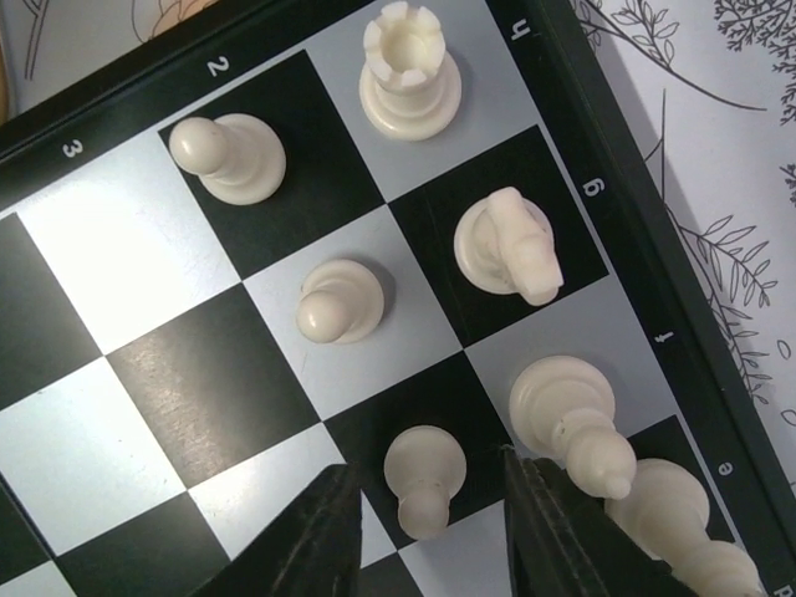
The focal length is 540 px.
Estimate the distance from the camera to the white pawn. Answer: approx. 10.2 cm
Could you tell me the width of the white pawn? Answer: approx. 1.5 cm
